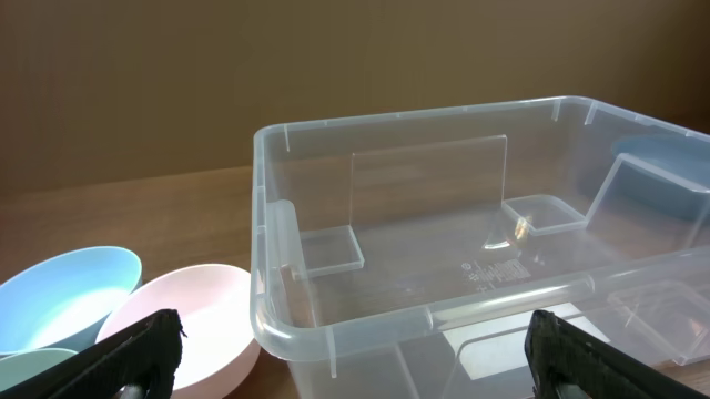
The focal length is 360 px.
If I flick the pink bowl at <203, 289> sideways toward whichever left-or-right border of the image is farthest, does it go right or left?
Right
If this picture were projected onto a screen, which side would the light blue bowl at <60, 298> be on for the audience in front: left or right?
Left
